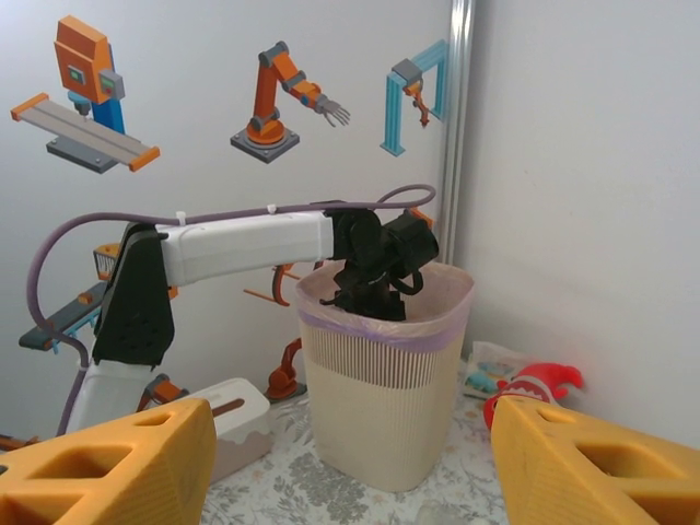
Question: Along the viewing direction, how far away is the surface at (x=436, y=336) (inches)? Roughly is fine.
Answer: 22

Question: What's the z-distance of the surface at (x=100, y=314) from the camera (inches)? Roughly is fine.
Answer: 16

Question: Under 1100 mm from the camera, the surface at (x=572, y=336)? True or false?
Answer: true

